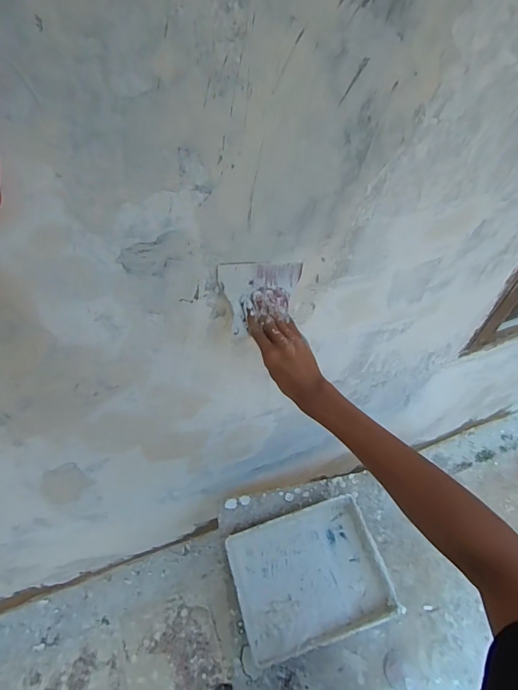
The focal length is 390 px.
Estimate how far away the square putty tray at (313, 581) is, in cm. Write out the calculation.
Edge pixels: (238, 605), (379, 553)
True span ≈ 37.5 cm
Apparent span = √((379 - 238)² + (605 - 553)²) = 150 px
Distance = focal length · true span / apparent span = 390 · 37.5 / 150 = 97.5 cm
